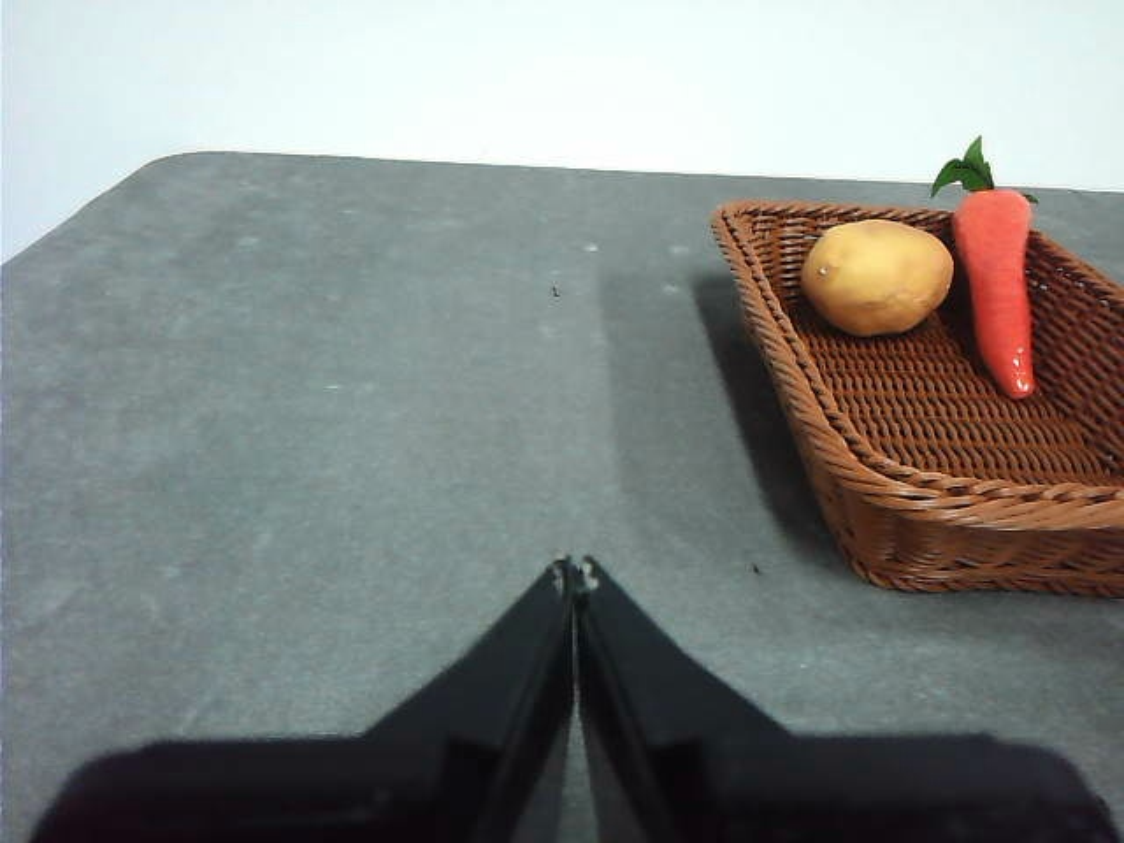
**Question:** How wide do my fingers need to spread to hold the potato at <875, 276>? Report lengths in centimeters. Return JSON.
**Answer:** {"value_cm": 7.6}

